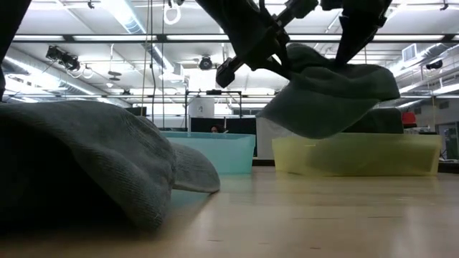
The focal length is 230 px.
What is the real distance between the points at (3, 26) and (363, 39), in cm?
57.6
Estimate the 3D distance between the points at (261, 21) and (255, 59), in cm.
4.5
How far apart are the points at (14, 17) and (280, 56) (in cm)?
43.4
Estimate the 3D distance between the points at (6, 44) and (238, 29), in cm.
38.5
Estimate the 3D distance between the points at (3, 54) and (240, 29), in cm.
39.6
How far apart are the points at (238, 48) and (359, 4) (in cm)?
18.8
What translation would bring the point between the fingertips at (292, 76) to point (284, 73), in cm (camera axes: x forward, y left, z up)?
-1.2, 1.7, 0.2
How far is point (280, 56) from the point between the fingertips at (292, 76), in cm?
4.9
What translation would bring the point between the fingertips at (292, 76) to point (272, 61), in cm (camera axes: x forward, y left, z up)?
-2.8, 4.0, 1.6
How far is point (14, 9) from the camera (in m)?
0.38
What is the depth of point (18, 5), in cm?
37.7
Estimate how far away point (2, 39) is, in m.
0.38
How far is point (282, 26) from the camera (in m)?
0.28
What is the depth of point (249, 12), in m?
0.31
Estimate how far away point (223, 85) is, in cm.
37.6
